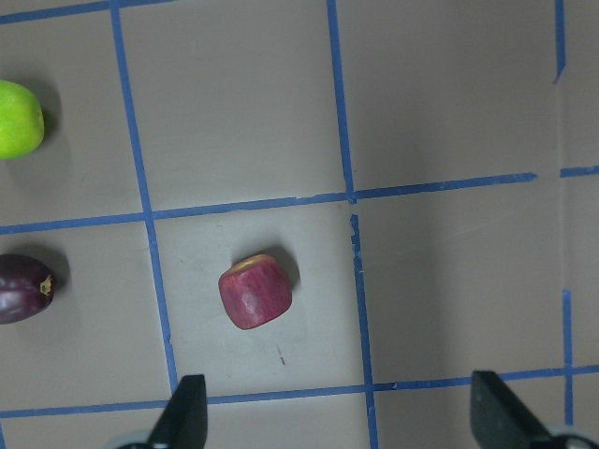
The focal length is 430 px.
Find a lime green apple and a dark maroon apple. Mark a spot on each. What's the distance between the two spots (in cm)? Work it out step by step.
Lime green apple: at (21, 119), depth ~ 44.1 cm
Dark maroon apple: at (255, 287), depth ~ 44.9 cm
Gap across the image ~ 29.3 cm
Depth gap = 44.9 - 44.1 = 0.8 cm
Total distance = sqrt(gap across the image**2 + depth gap**2) = sqrt(29.3**2 + 0.8**2) = 29.3 cm
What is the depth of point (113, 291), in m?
0.53
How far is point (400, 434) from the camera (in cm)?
54.1
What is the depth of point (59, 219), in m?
0.52
